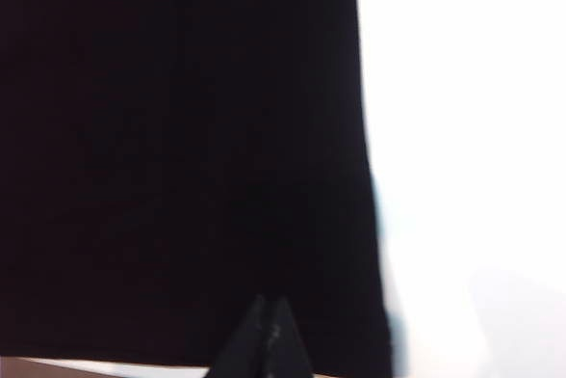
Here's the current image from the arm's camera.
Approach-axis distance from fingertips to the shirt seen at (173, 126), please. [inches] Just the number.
5.6

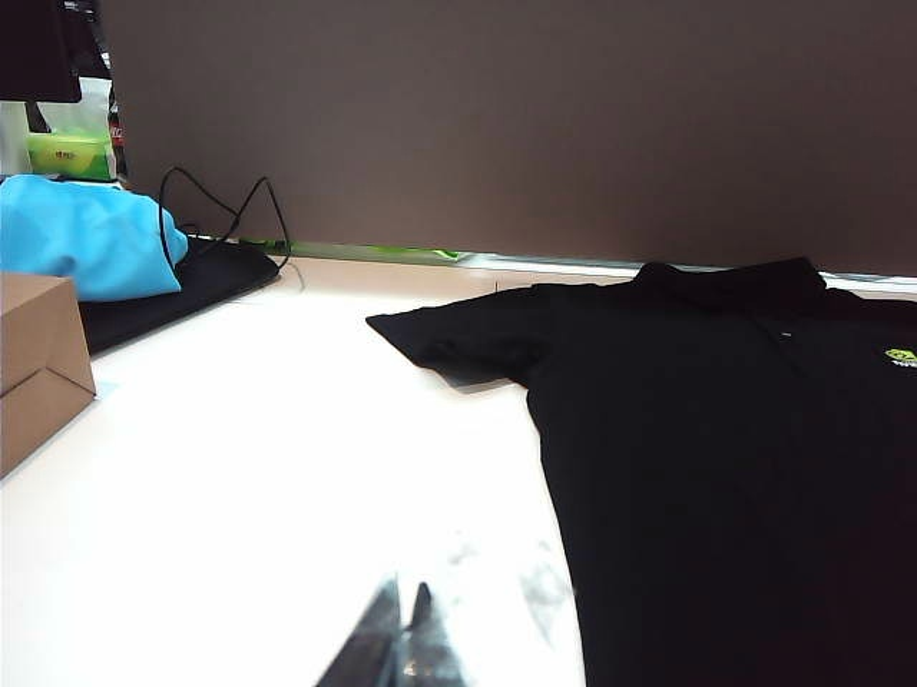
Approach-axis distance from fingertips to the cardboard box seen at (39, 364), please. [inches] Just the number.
10.8

